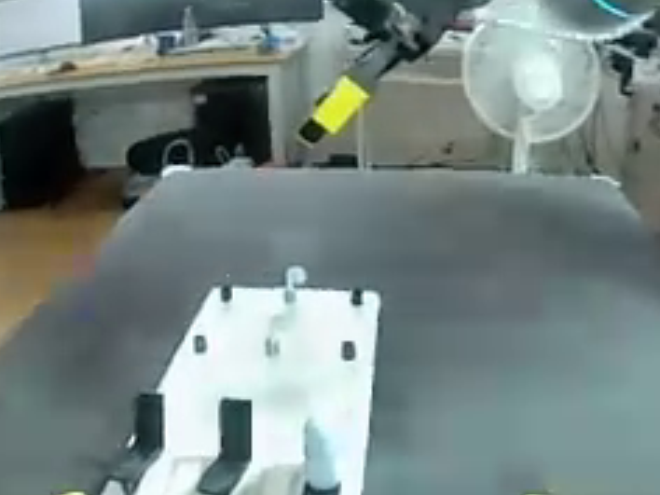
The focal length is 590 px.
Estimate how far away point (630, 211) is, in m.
0.694
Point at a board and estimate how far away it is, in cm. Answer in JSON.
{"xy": [269, 367], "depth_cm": 44.8}
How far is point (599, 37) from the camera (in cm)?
46.6
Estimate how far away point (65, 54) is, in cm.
259.4
